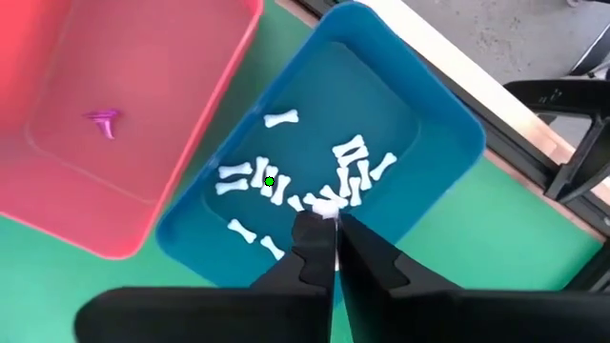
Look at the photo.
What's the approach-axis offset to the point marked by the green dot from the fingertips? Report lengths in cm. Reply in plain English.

For the fingertips to be even with the point marked by the green dot, the arm must advance 12.0cm.

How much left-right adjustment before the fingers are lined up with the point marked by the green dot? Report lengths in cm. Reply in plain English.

The lateral move that lines the hand up with the point marked by the green dot is 3.8cm to the left.

